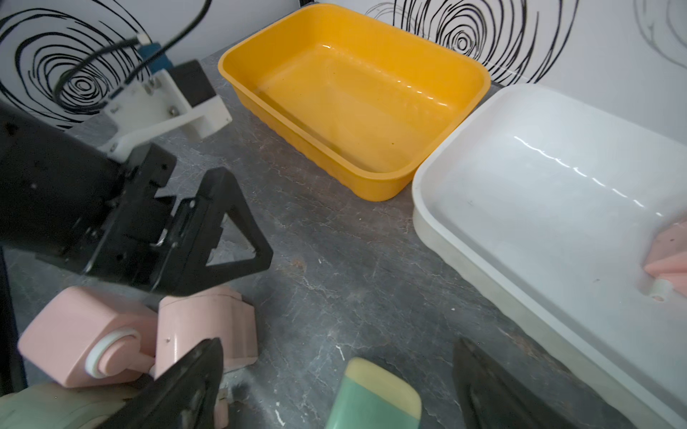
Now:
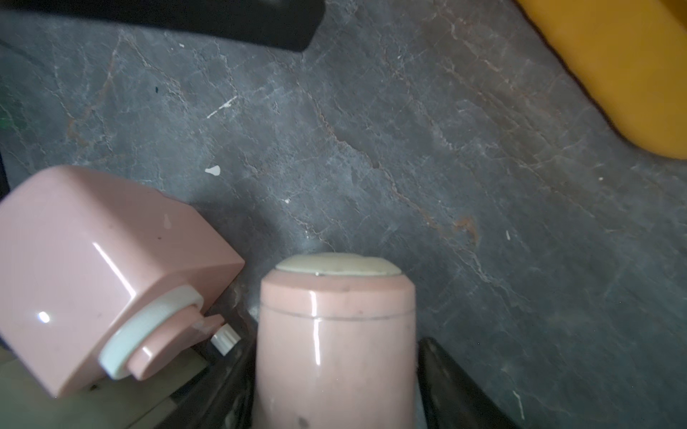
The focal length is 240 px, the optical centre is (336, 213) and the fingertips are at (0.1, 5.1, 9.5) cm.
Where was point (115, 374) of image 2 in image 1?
[92, 372]
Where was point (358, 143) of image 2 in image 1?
[237, 239]
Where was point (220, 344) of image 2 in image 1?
[153, 373]
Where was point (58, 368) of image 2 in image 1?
[64, 370]
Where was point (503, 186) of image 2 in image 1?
[314, 237]
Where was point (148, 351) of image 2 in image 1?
[107, 356]
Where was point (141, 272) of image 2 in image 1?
[105, 316]
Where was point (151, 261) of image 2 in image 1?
[110, 311]
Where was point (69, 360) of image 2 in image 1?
[71, 364]
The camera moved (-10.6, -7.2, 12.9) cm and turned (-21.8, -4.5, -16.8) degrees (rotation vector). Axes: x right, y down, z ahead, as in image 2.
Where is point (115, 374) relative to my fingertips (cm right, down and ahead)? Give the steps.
In image 1: (92, 372)
Lens distortion: small
Without the rotation = (92, 372) rotated by (21.8, 4.5, 16.8) degrees = (132, 199)
Shift in y = 199 - 374 = -175 px
Pixels from centre = 199 - 213 = -14 px
Depth = (focal length * move down - pixels from centre * move ahead) / shift = (240 * (-7.2) - (-14) * 12.9) / (-175) = (-1728 - (-180.6)) / (-175) = -1547.4 / (-175) = 8.8 cm
Right of the camera ≈ -8.1 cm
Down from the camera ≈ 5.6 cm
From the fingertips = (right, down, depth) - fingertips = (-8.1, 5.6, 8.8) - (0.1, 5.1, 9.5) = (-8.2, 0.5, -0.7) cm
Is that point where the fingertips would close? no
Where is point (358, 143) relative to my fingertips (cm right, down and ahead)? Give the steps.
In image 1: (237, 239)
Lens distortion: small
Without the rotation = (237, 239) rotated by (21.8, 4.5, 16.8) degrees = (264, 119)
Shift in x = 264 - 358 = -94 px
Pixels from centre = 264 - 336 = -72 px
Depth = (focal length * move right - pixels from centre * move ahead) / shift = (240 * (-10.6) - (-72) * 12.9) / (-94) = (-2544 - (-928.8)) / (-94) = -1615.2 / (-94) = 17.2 cm
Right of the camera ≈ 1.6 cm
Down from the camera ≈ -4.6 cm
From the fingertips = (right, down, depth) - fingertips = (1.6, -4.6, 17.2) - (0.1, 5.1, 9.5) = (1.5, -9.7, 7.7) cm
Is that point where the fingertips would close? no
